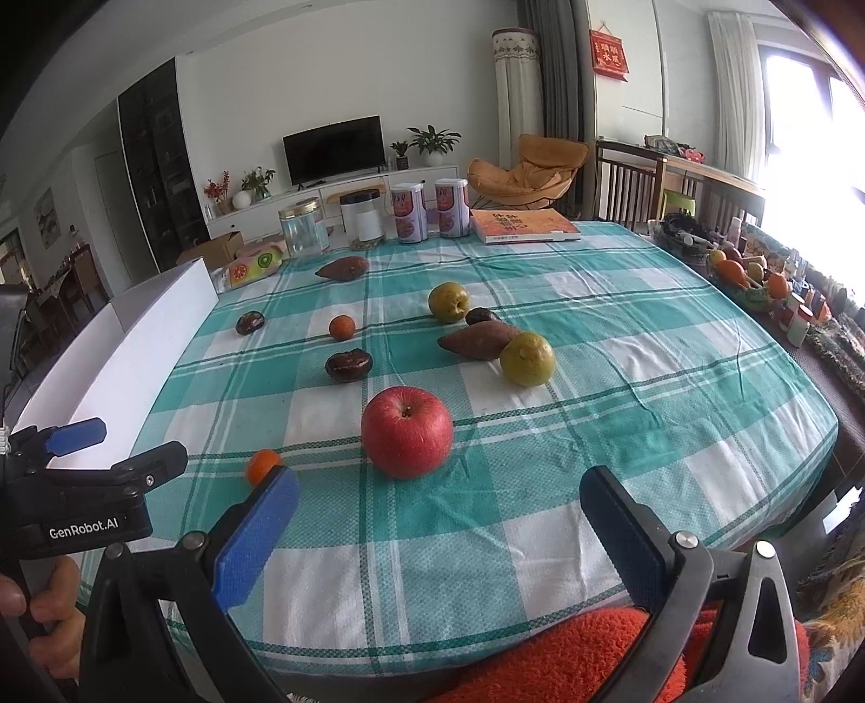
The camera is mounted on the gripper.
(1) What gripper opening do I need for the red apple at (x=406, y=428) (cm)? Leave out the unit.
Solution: 6.5
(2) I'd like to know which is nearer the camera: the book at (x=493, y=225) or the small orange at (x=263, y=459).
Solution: small orange
